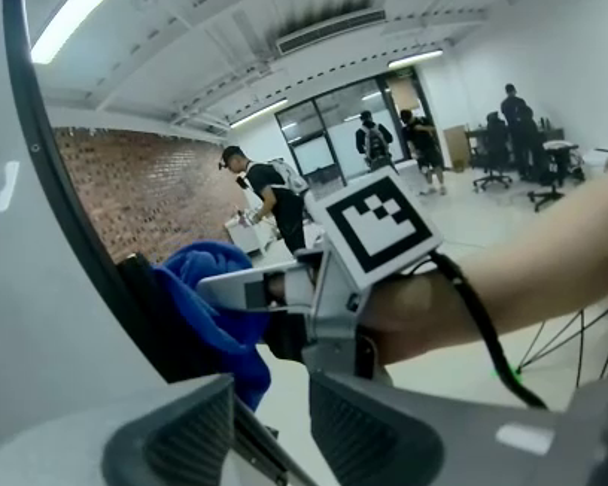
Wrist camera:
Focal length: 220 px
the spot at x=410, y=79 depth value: 4.39 meters.
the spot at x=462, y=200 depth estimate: 3.14 meters.
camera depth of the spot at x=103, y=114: 1.57 meters.
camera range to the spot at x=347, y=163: 5.10 meters.
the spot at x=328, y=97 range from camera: 4.56 meters.
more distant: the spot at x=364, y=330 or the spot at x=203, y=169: The spot at x=203, y=169.
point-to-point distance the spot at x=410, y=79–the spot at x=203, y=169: 4.79 meters.
